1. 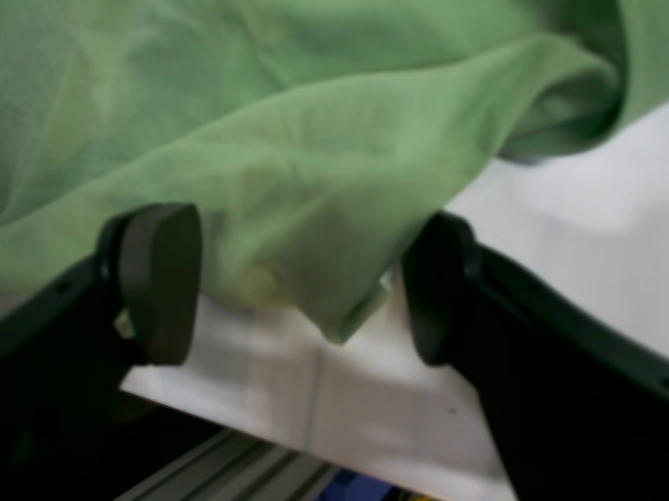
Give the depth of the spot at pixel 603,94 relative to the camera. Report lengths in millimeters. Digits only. 117
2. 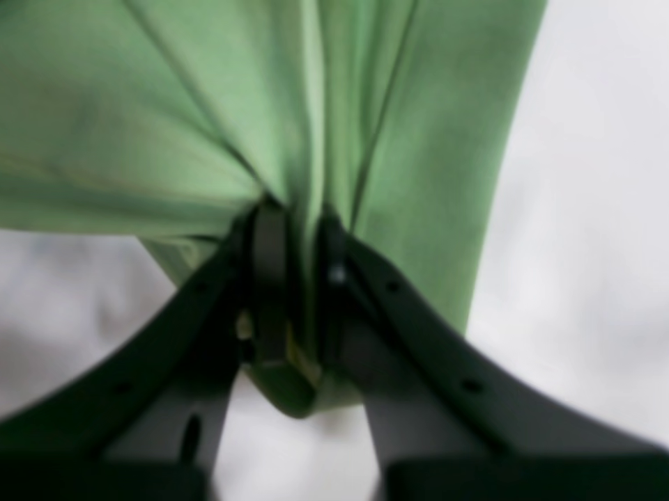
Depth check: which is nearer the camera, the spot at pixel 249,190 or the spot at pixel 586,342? spot at pixel 249,190
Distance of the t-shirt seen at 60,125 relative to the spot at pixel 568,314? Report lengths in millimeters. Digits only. 188
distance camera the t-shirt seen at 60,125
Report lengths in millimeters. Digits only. 117
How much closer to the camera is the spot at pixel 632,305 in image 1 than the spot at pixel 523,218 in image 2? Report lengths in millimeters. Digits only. 23
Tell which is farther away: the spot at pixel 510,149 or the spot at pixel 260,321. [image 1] spot at pixel 260,321
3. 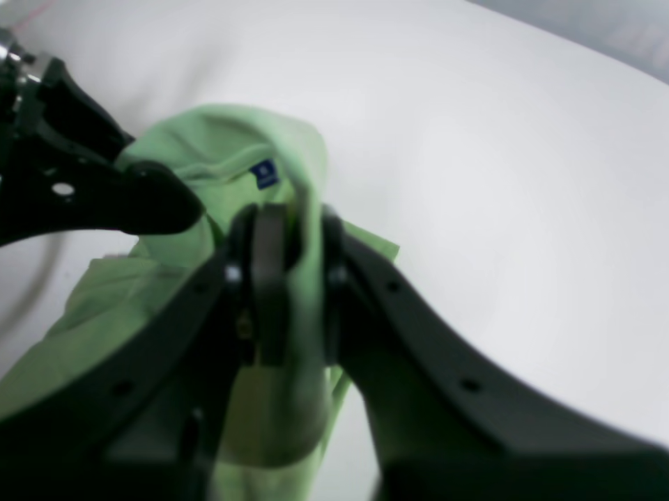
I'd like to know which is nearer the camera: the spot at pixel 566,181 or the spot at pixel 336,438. spot at pixel 336,438
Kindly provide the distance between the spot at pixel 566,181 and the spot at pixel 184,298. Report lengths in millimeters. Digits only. 357
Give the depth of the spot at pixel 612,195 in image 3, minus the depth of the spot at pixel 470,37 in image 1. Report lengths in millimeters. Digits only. 212
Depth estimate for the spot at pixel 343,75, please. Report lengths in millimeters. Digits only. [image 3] 375
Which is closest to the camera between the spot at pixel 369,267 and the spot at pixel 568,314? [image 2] spot at pixel 369,267
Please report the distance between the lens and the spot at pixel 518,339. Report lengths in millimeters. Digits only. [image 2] 147
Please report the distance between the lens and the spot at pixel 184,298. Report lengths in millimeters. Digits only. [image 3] 79
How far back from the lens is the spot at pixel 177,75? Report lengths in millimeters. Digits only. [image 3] 360
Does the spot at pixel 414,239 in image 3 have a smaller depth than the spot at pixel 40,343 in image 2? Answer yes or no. no
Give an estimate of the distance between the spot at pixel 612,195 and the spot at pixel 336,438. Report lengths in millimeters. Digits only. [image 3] 301
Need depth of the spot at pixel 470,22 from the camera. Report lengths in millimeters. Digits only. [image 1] 130
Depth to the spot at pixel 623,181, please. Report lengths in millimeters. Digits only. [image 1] 120
